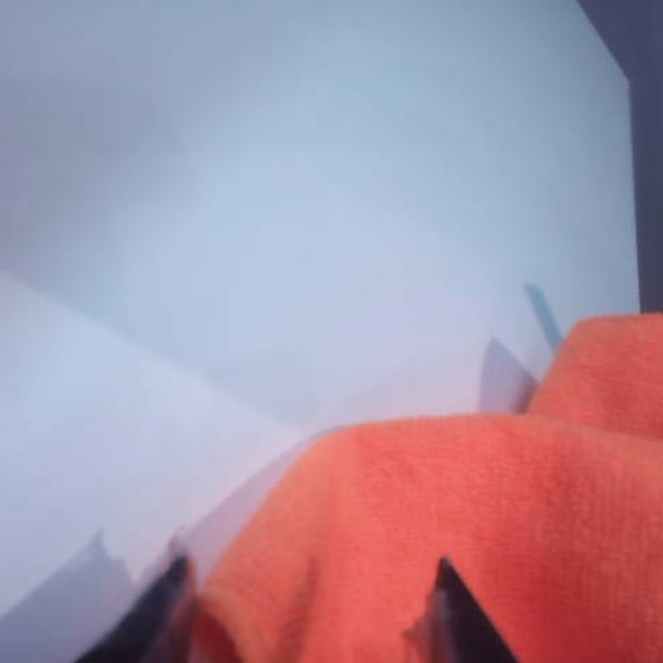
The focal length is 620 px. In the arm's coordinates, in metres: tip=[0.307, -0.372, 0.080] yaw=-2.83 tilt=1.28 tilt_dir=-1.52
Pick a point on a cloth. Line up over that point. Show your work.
Cloth: pixel (542, 525)
Spot straight below the gripper: (199, 625)
Offset right in the image ≈ 0.072 m
Offset up in the image ≈ 0.030 m
Image right, in the arm's axes = (cos(yaw), sin(yaw)) = (cos(-2.83), sin(-2.83)) = (-0.952, -0.307)
Image up, in the arm's axes = (-sin(yaw), cos(yaw)) = (0.307, -0.952)
Move = offset right * image right + offset up * image up = 0.072 * (-0.952, -0.307) + 0.030 * (0.307, -0.952) = (-0.059, -0.051) m
New position = tip + move = (0.307, -0.372) + (-0.059, -0.051) = (0.248, -0.423) m
Length of the move = sqrt((-0.059)^2 + (-0.051)^2) = 0.078 m
Lined up before the move (within 0.02 m)? 0.078 >= 0.02, so no
